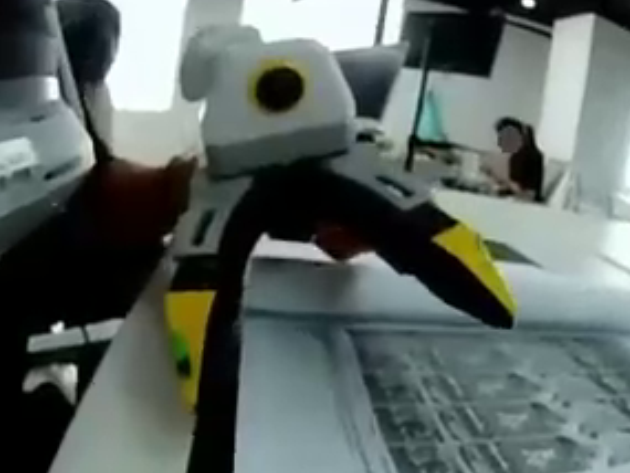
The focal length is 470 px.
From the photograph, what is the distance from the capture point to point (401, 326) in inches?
10.92

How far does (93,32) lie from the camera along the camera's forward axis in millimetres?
915

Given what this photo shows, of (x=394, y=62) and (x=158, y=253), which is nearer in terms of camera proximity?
(x=158, y=253)

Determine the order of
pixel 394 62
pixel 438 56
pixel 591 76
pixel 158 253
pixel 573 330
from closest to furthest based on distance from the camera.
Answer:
pixel 573 330 → pixel 158 253 → pixel 394 62 → pixel 438 56 → pixel 591 76

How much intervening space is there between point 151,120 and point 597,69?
4.586 metres

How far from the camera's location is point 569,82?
162.85 inches

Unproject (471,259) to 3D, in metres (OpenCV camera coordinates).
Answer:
(0.063, 0.009, 0.180)

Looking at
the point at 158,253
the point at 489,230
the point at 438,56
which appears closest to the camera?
the point at 158,253

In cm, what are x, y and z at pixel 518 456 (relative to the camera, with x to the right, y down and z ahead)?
(8.0, 8.8, 15.9)

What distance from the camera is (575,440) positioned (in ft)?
0.555

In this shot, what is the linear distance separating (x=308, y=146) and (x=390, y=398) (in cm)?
13.0

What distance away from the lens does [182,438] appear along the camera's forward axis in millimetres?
157

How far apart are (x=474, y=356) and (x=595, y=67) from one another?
486.0 centimetres

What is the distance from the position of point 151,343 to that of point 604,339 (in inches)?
11.89

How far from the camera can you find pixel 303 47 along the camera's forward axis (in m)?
0.220

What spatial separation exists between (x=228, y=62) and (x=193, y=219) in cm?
8.0

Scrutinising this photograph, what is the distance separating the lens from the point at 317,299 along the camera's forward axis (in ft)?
0.948

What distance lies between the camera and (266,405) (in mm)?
183

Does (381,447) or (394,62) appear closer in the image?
(381,447)

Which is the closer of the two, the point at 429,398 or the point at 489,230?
the point at 429,398

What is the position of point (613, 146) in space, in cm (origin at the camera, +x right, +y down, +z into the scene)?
(303.3, -102.1, 407.8)

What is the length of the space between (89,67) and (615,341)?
43.78 inches

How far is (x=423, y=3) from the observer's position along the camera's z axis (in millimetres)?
4562
